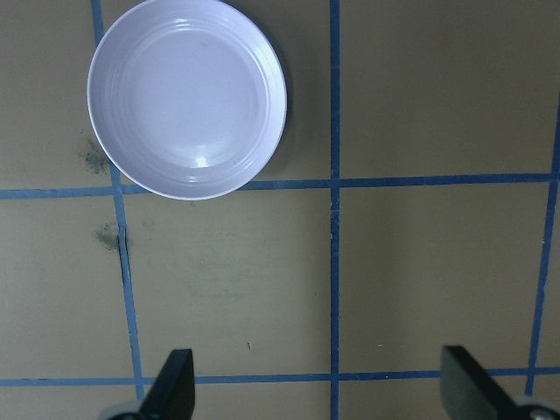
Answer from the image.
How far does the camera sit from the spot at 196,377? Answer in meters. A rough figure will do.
0.49 m.
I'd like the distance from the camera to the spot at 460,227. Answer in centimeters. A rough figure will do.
45 cm.
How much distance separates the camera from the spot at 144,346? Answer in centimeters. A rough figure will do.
48 cm.
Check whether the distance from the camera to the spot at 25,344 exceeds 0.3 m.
Yes.
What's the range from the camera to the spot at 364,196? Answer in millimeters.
445 mm.
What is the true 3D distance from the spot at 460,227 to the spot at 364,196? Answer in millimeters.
114 mm.
